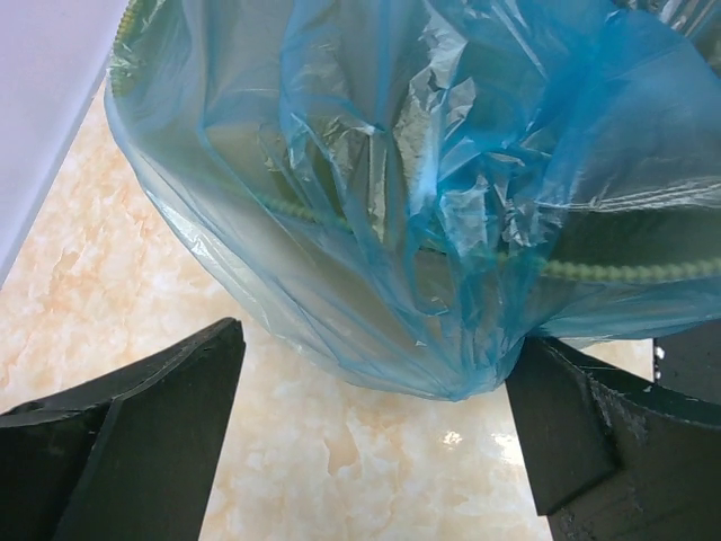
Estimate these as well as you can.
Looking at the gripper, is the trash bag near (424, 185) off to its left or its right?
right
